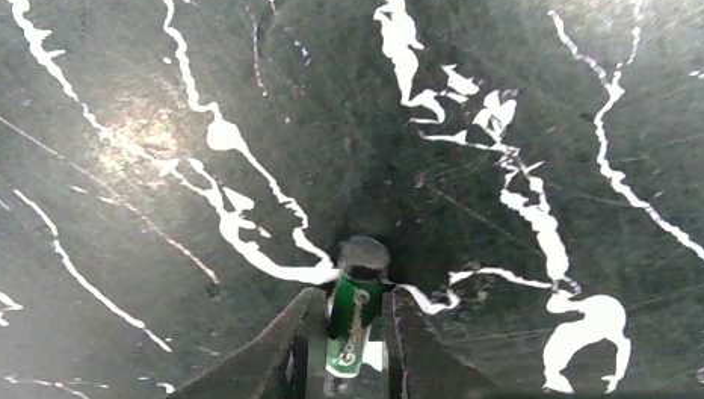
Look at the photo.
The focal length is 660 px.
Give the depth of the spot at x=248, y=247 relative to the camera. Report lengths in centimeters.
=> Around 14.8 cm.
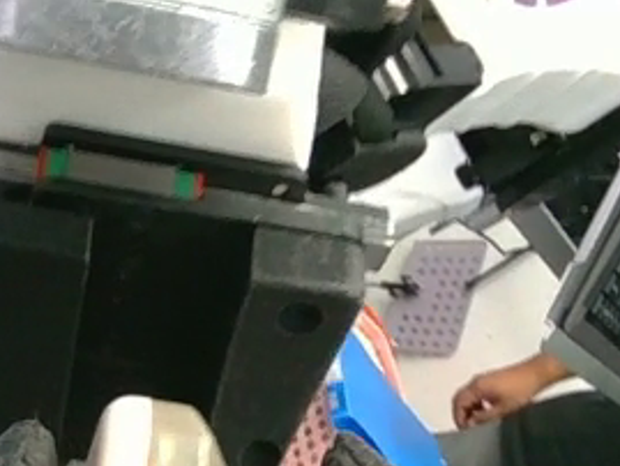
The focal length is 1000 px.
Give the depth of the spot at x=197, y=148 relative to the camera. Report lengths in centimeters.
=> Around 17.9 cm.
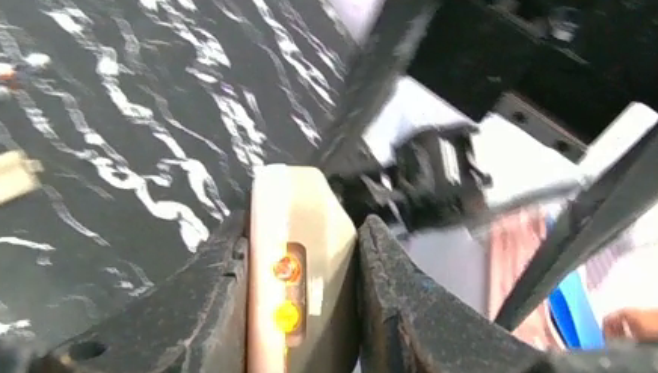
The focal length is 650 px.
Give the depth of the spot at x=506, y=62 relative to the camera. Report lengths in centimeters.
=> Around 24.1 cm.
